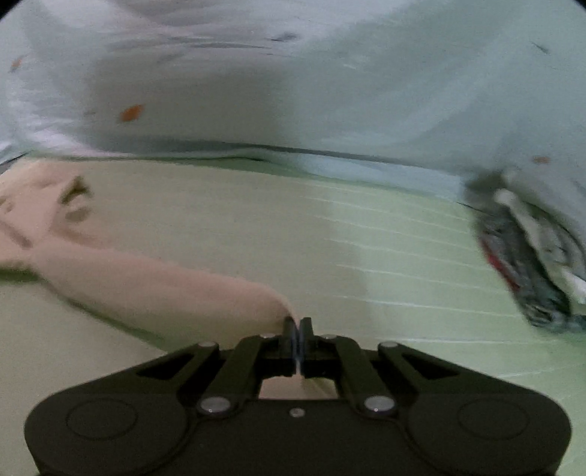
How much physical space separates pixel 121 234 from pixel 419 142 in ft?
1.642

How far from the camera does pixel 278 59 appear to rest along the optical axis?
1.184 ft

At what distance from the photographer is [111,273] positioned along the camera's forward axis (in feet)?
0.554

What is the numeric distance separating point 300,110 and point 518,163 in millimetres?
467

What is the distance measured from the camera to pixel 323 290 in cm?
28.2

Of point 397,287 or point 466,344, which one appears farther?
point 397,287

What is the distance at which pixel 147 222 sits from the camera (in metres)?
0.322

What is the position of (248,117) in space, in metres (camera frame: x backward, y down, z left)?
(-0.438, -0.204, 0.076)

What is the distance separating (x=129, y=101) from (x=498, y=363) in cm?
67.1

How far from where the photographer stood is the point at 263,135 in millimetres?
467

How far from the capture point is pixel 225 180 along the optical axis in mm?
422

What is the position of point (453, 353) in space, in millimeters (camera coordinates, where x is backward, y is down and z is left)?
(-234, 116, -164)

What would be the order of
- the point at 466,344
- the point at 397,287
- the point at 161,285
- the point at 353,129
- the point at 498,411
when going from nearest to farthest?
the point at 498,411
the point at 161,285
the point at 466,344
the point at 397,287
the point at 353,129

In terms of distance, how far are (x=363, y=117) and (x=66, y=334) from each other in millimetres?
505

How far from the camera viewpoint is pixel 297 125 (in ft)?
1.481

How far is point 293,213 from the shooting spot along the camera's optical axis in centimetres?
38.1

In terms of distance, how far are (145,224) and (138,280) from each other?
0.180 m

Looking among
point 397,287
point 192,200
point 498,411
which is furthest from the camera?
point 192,200

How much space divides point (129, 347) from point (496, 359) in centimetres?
36.4

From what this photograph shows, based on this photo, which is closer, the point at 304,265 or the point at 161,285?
the point at 161,285

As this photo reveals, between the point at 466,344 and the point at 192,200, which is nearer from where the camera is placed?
the point at 466,344

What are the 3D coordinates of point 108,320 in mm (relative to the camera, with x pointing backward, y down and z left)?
(-197, 68, 160)

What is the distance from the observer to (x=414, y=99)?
1.301 feet
